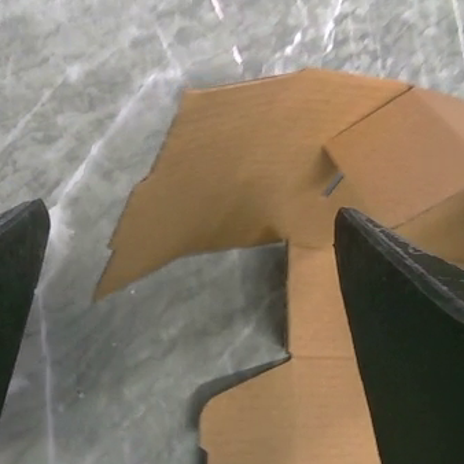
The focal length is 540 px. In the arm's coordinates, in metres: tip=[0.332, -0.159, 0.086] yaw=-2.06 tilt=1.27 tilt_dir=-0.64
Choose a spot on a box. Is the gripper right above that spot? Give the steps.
Box: at (268, 151)
Spot straight below the gripper: (117, 255)
Gap right in the picture ≈ 0.040 m
Gap up in the picture ≈ 0.035 m
Picture right, in the arm's axes = (cos(yaw), sin(yaw)) = (cos(-2.06), sin(-2.06)) = (-0.470, -0.883)
Picture up, in the arm's axes = (-sin(yaw), cos(yaw)) = (0.883, -0.470)
Move = gap right × picture right + gap up × picture up = 0.040 × (-0.470, -0.883) + 0.035 × (0.883, -0.470) = (0.012, -0.052) m
Goal = tip + move = (0.332, -0.159) + (0.012, -0.052) = (0.344, -0.211) m
Length of the move = √(0.012² + (-0.052)²) = 0.053 m
Lined up (within 0.02 m)? 0.053 ≥ 0.02, so no
